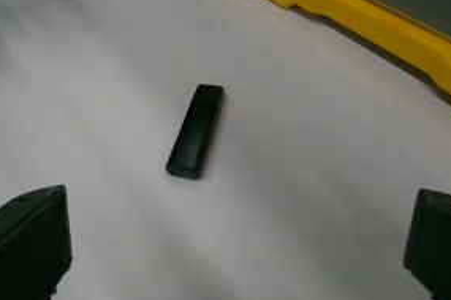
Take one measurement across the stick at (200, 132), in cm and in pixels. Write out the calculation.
Physical size ≈ 1.7 cm
Endpoints: (182, 126), (212, 136)
Apparent size = sqrt((212 - 182)^2 + (136 - 126)^2) = 32 px
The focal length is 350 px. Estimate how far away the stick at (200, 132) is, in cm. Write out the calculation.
Depth = focal length * physical size / apparent size = 350 * 1.7 / 32 = 18.6 cm
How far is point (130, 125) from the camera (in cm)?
20.3
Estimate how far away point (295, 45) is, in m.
0.227
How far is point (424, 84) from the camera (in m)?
0.198
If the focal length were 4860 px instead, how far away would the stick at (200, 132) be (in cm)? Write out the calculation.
Depth = focal length * physical size / apparent size = 4860 * 1.7 / 32 = 258.2 cm
